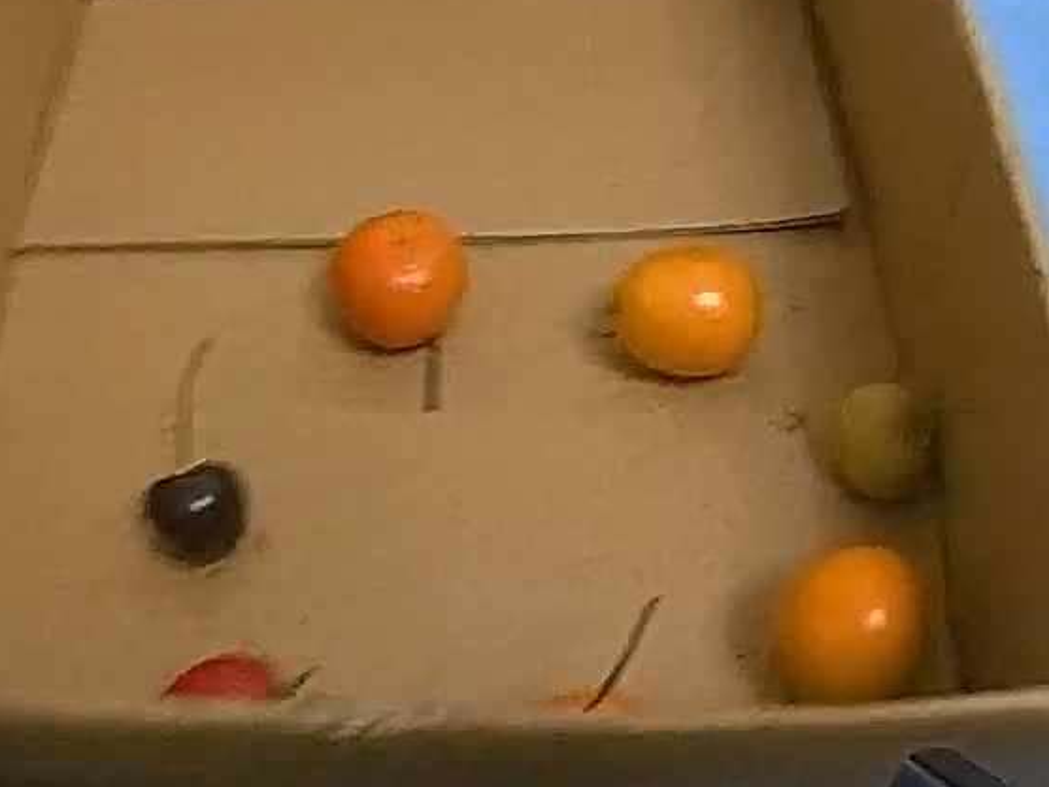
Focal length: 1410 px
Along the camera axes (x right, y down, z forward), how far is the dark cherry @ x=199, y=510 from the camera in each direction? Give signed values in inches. (-2.4, 0.9, 13.7)
